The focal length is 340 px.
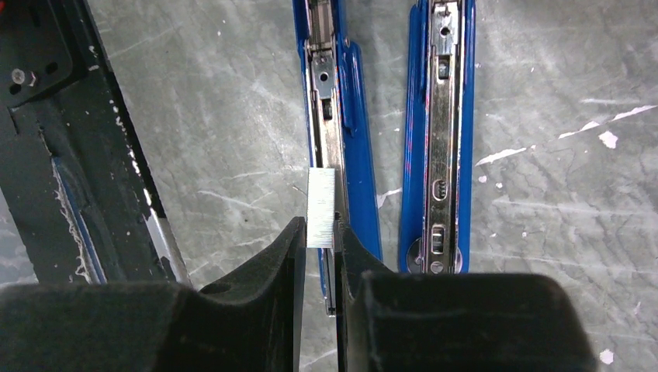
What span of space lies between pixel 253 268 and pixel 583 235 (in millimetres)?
168

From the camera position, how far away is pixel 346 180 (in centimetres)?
16.8

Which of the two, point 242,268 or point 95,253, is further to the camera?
point 95,253

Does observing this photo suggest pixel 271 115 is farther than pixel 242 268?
Yes

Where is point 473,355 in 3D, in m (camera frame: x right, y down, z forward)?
(0.012, 0.015, 0.029)

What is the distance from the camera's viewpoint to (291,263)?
93 mm

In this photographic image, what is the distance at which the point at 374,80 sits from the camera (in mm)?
184

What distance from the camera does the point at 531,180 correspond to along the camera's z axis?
0.563 ft

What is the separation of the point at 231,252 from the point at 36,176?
0.157 meters

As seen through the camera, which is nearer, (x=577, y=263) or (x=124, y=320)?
(x=124, y=320)

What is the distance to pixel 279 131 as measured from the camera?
7.86 inches

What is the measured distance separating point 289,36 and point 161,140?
0.107m

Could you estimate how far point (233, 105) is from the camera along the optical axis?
0.205 meters

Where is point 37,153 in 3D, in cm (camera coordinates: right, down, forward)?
(-21.2, -2.2, 23.7)

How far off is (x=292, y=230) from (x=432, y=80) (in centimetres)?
9.2

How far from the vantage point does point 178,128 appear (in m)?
0.215

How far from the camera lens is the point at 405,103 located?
0.182 meters
